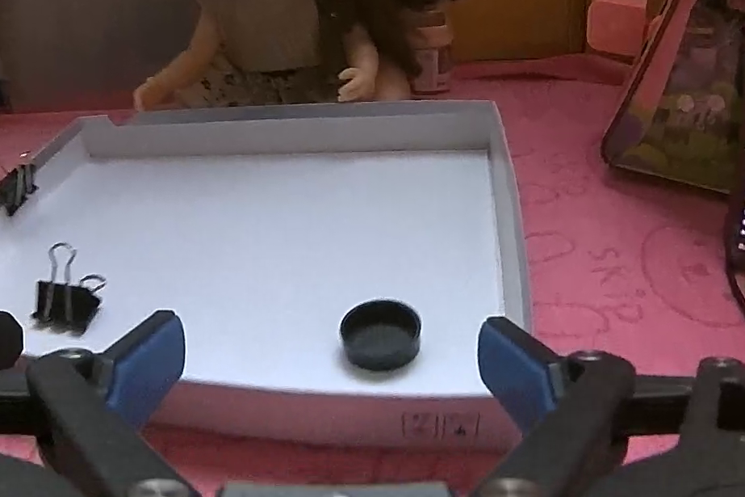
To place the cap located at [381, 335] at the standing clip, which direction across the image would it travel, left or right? left
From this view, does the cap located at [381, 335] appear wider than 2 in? No
